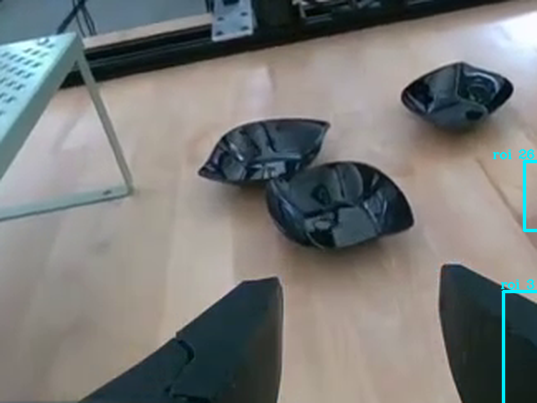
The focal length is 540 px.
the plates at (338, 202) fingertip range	249 mm
